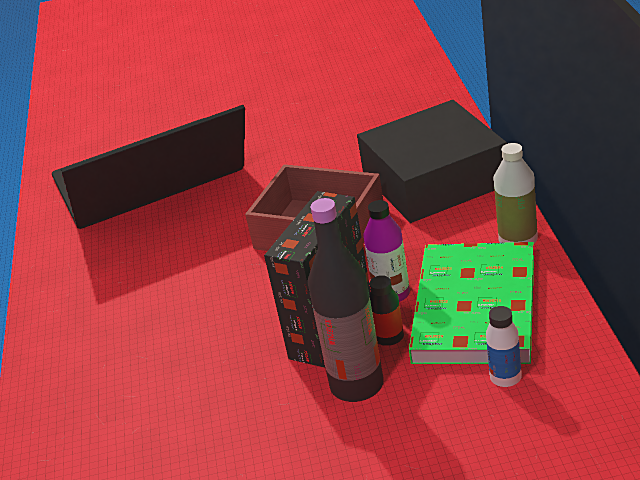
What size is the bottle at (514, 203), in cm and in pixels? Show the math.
Actual size ≈ 15.7 cm
Opposite edges: (511, 143), (517, 241)
Size in the image = √((517 − 511)² + (241 − 143)²) = 98 px
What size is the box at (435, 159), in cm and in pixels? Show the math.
Actual size ≈ 20.7 cm
Opposite edges: (380, 180), (497, 136)
Size in the image = √((497 − 380)² + (180 − 136)²) = 125 px
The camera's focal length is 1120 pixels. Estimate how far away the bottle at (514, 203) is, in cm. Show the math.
Depth = focal length × actual size / size in the image = 1120 × 15.7 / 98 = 179.4 cm
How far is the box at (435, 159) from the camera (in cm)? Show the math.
Depth = focal length × actual size / size in the image = 1120 × 20.7 / 125 = 185.5 cm
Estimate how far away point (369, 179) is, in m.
1.854
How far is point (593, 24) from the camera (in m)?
2.207
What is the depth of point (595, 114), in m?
2.323
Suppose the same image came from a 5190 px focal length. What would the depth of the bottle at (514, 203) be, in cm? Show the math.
Depth = focal length × actual size / size in the image = 5190 × 15.7 / 98 = 831.5 cm
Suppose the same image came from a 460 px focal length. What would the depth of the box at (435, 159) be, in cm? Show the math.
Depth = focal length × actual size / size in the image = 460 × 20.7 / 125 = 76.2 cm
